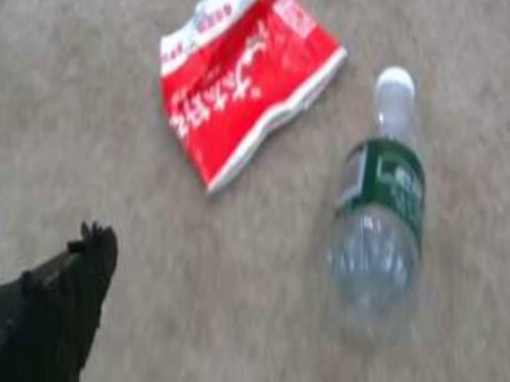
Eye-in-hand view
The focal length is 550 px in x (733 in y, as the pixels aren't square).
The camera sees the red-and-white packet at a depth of 18 in.
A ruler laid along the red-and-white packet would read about 6 in.
